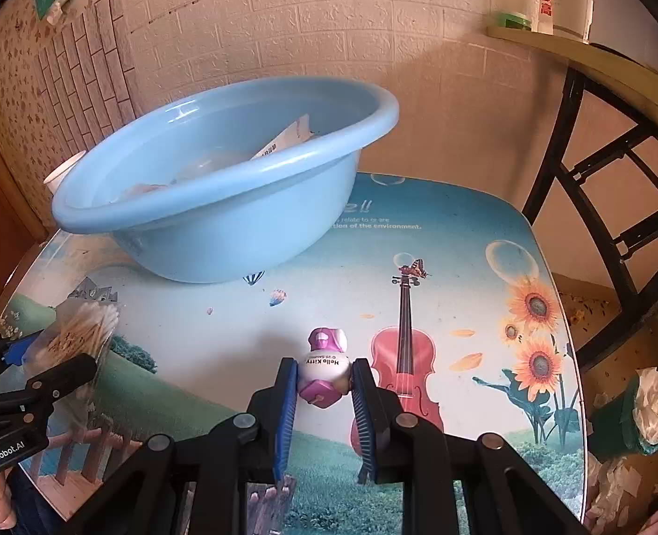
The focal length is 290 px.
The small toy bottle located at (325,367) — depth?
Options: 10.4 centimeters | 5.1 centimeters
10.4 centimeters
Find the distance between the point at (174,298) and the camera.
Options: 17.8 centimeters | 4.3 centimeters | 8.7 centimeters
17.8 centimeters
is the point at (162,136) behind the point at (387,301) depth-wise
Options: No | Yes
Yes
